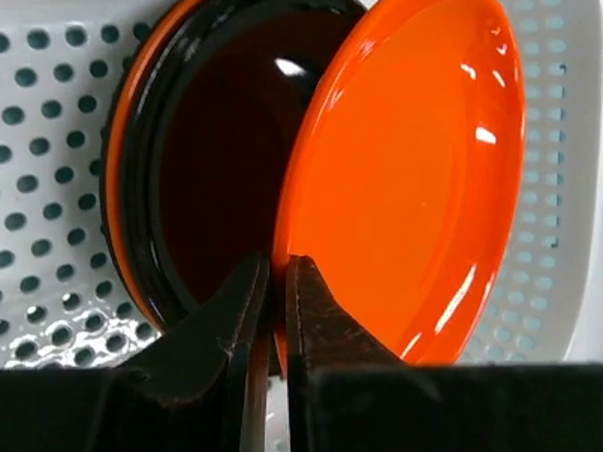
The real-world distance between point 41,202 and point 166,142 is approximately 4.6 centimeters.
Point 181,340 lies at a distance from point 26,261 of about 11.8 centimeters.
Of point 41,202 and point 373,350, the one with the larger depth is point 41,202.
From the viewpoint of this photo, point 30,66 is 17.5 centimeters away.
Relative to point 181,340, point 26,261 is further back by 9.5 centimeters.
